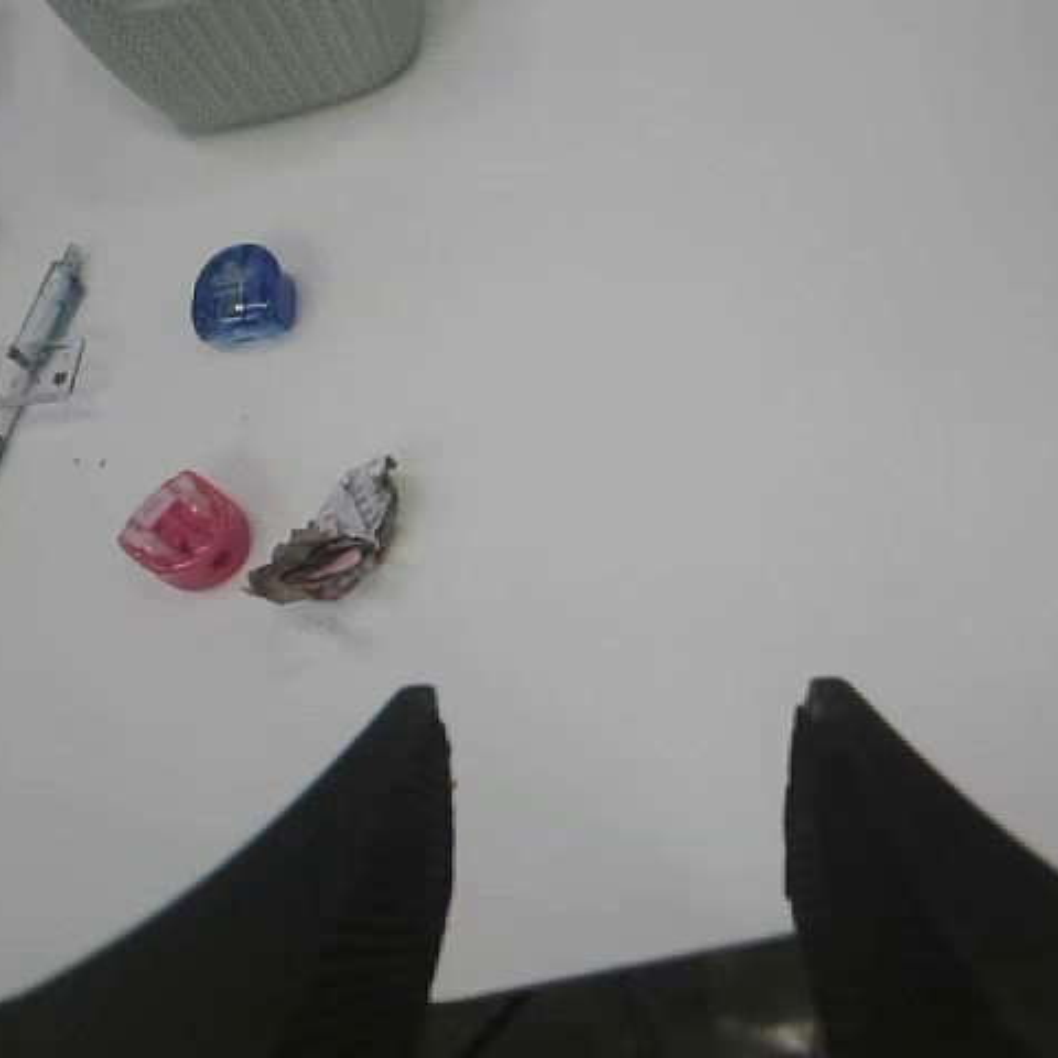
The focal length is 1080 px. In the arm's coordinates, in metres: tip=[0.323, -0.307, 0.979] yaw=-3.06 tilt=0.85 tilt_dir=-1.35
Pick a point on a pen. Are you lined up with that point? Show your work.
Pen: pixel (58, 298)
Where the gripper would land, going straight down: (717, 867)
Offset right in the image ≈ -0.264 m
Offset up in the image ≈ 0.232 m
Image right, in the arm's axes = (cos(yaw), sin(yaw)) = (cos(-3.06), sin(-3.06)) = (-0.997, -0.082)
Image up, in the arm's axes = (-sin(yaw), cos(yaw)) = (0.082, -0.997)
Move = offset right × image right + offset up × image up = -0.264 × (-0.997, -0.082) + 0.232 × (0.082, -0.997) = (0.282, -0.210) m
Goal = tip + move = (0.323, -0.307) + (0.282, -0.210) = (0.605, -0.517) m
Length of the move = √(0.282² + (-0.210)²) = 0.352 m
Lined up (within 0.02 m)? 0.352 ≥ 0.02, so no
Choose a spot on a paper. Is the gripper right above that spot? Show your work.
Paper: pixel (327, 556)
Where the gripper would land, going straight down: (717, 867)
Offset right in the image ≈ -0.124 m
Offset up in the image ≈ 0.099 m
Image right, in the arm's axes = (cos(yaw), sin(yaw)) = (cos(-3.06), sin(-3.06)) = (-0.997, -0.082)
Image up, in the arm's axes = (-sin(yaw), cos(yaw)) = (0.082, -0.997)
Move = offset right × image right + offset up × image up = -0.124 × (-0.997, -0.082) + 0.099 × (0.082, -0.997) = (0.132, -0.089) m
Goal = tip + move = (0.323, -0.307) + (0.132, -0.089) = (0.455, -0.396) m
Length of the move = √(0.132² + (-0.089)²) = 0.159 m
Lined up (within 0.02 m)? 0.159 ≥ 0.02, so no
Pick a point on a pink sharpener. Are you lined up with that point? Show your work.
Pink sharpener: pixel (186, 534)
Where the gripper would land, going straight down: (717, 867)
Offset right in the image ≈ -0.180 m
Offset up in the image ≈ 0.114 m
Image right, in the arm's axes = (cos(yaw), sin(yaw)) = (cos(-3.06), sin(-3.06)) = (-0.997, -0.082)
Image up, in the arm's axes = (-sin(yaw), cos(yaw)) = (0.082, -0.997)
Move = offset right × image right + offset up × image up = -0.180 × (-0.997, -0.082) + 0.114 × (0.082, -0.997) = (0.189, -0.099) m
Goal = tip + move = (0.323, -0.307) + (0.189, -0.099) = (0.512, -0.406) m
Length of the move = √(0.189² + (-0.099)²) = 0.213 m
Lined up (within 0.02 m)? 0.213 ≥ 0.02, so no
